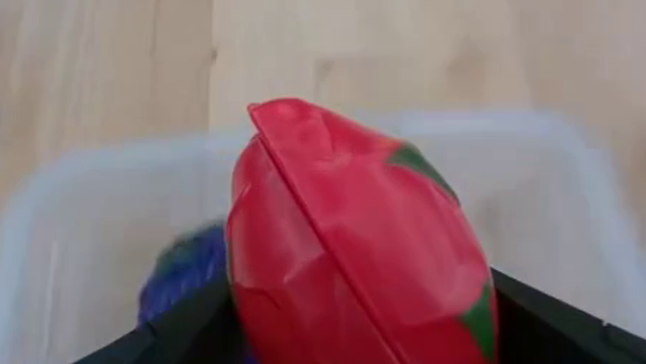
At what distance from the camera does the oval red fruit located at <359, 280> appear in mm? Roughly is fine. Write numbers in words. Sixty-seven millimetres.
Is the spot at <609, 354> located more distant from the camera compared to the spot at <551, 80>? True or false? False.
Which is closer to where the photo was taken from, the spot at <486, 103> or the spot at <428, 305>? The spot at <428, 305>.
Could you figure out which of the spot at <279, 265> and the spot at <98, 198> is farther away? The spot at <98, 198>.
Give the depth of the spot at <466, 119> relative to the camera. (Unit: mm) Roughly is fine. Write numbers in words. Two hundred four millimetres.
